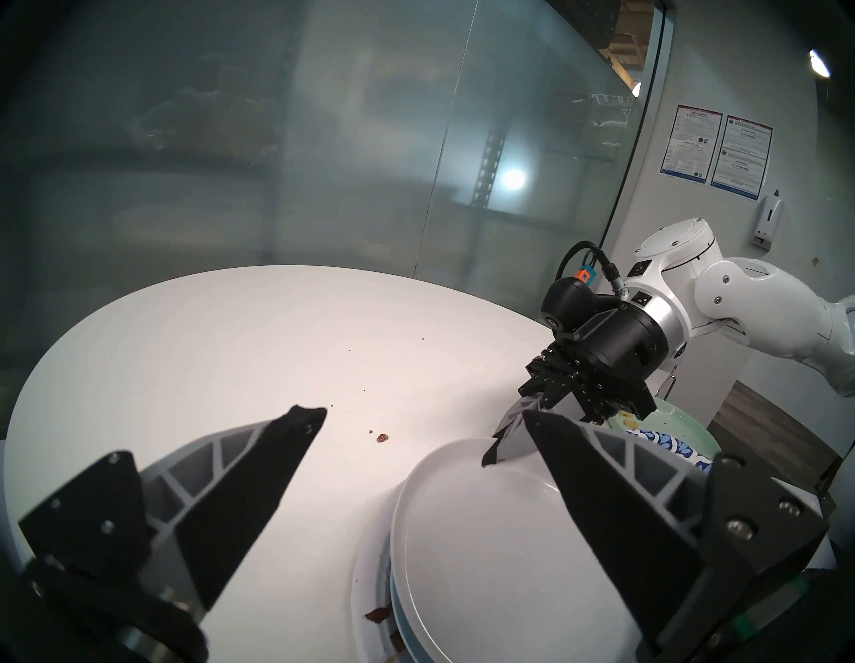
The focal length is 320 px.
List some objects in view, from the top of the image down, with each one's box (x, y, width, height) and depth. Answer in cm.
1. white paper sign: [660, 105, 62, 79], 146.0 cm
2. green plate: [607, 398, 114, 61], 47.7 cm
3. blue patterned cloth: [627, 429, 85, 43], 35.1 cm
4. white plate: [390, 438, 250, 225], 20.9 cm
5. white plate: [351, 486, 62, 177], 18.1 cm
6. brown crumb: [364, 606, 28, 18], 16.7 cm

